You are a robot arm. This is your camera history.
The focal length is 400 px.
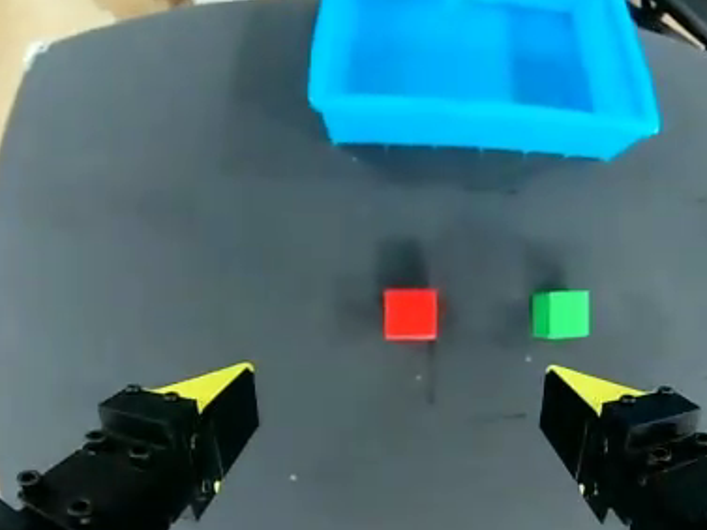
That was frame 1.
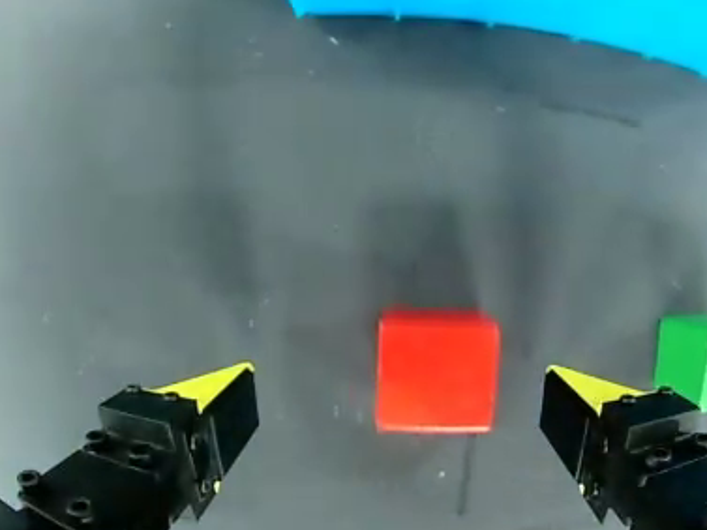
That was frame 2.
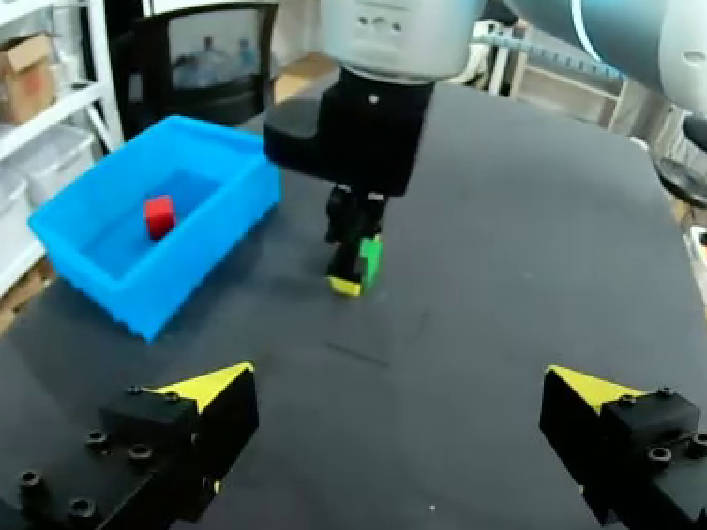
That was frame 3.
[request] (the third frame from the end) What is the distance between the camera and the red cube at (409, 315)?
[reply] 23 centimeters
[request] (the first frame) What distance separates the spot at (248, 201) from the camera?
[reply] 27 centimeters
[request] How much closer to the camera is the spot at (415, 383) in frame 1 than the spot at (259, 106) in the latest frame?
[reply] 97 centimeters
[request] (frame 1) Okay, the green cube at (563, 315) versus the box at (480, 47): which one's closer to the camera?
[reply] the green cube
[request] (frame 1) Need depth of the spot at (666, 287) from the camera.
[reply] 25 centimeters
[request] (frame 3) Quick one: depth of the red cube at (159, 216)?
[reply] 36 centimeters
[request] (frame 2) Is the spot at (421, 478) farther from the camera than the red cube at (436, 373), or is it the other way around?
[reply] the spot at (421, 478)
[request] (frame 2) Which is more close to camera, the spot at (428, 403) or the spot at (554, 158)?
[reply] the spot at (428, 403)
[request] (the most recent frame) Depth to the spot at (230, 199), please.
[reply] 34 centimeters
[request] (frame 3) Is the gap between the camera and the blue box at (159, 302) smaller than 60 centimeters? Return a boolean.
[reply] true
